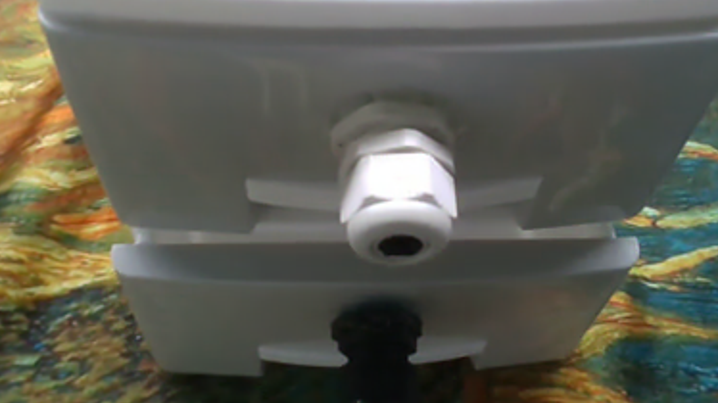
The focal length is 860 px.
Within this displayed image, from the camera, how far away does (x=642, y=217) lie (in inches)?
15.35

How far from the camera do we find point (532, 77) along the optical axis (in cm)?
20.2

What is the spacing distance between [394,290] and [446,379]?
0.120 meters

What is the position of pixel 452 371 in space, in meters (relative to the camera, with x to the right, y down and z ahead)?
(0.037, 0.068, 0.348)

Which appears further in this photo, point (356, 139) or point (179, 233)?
point (179, 233)

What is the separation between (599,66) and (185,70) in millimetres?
96

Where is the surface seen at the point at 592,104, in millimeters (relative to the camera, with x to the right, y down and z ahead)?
(58, -24, 213)

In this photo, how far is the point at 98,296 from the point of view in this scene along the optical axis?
1.175 feet

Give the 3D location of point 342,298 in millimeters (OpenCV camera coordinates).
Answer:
(-5, 29, 257)

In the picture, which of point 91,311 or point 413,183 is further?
point 91,311

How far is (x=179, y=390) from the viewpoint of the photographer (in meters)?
0.340

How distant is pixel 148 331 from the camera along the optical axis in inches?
11.63

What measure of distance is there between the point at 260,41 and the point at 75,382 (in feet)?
0.658

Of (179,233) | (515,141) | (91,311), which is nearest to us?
(515,141)

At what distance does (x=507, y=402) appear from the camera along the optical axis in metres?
0.343

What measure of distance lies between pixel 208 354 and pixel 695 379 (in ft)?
0.640

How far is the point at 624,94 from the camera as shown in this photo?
212 mm

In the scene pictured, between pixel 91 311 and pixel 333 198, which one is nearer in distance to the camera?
pixel 333 198

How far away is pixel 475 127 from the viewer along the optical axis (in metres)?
0.216

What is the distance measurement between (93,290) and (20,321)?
29 mm

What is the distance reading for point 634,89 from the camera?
0.689ft

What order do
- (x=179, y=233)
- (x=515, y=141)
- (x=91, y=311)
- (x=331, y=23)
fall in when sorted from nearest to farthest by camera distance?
(x=331, y=23) → (x=515, y=141) → (x=179, y=233) → (x=91, y=311)

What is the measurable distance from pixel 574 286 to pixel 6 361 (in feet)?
0.712
